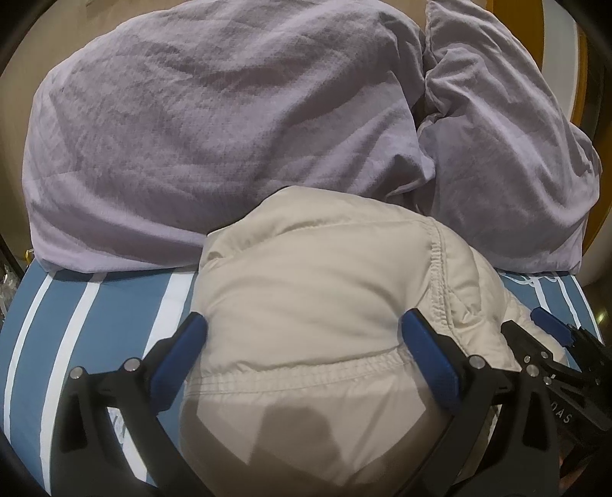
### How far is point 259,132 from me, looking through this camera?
Approx. 0.166 metres.

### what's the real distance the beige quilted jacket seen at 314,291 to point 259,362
Approx. 0.040 metres.

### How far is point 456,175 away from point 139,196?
Approx. 0.321 metres.

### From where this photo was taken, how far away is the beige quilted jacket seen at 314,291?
Approx. 0.104 metres.

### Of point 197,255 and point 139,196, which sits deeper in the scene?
Point 197,255.

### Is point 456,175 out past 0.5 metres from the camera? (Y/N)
N.

